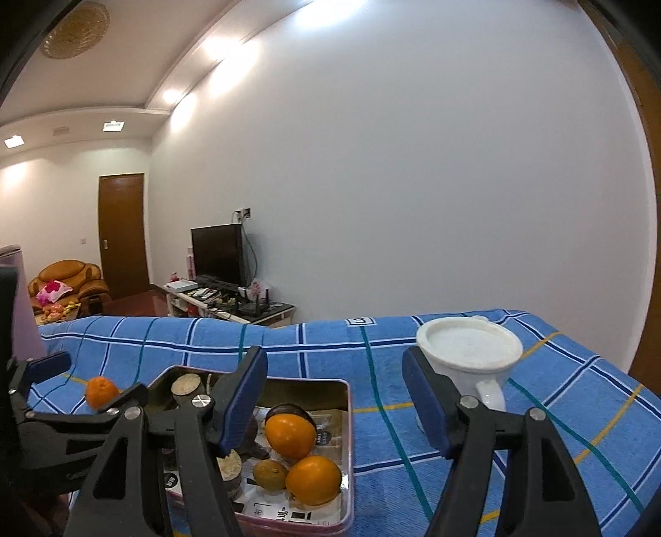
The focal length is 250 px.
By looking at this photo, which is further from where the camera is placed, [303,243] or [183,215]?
[183,215]

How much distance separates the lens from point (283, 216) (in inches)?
61.74

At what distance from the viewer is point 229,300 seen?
1.628m

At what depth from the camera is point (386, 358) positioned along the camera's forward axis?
0.944 feet

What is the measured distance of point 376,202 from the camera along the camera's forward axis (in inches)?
47.31

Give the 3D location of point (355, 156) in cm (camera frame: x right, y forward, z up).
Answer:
(11.2, 121.2, 67.5)

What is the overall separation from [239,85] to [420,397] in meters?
2.527

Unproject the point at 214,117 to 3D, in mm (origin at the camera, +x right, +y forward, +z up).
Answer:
(-1173, 1885, 1640)

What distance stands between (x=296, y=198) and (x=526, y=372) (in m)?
1.483

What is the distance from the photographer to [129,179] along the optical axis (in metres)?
3.035

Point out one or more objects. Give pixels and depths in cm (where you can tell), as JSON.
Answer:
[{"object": "white printed mug", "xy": [469, 357], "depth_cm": 17.1}, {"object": "tin", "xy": [347, 455]}]

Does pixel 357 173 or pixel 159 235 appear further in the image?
pixel 159 235

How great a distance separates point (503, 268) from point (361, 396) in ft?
3.200

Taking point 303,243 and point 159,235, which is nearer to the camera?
point 303,243

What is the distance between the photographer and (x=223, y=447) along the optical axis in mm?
61

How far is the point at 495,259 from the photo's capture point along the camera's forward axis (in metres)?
0.931

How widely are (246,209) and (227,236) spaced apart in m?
0.249

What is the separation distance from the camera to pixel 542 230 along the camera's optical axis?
0.776 meters
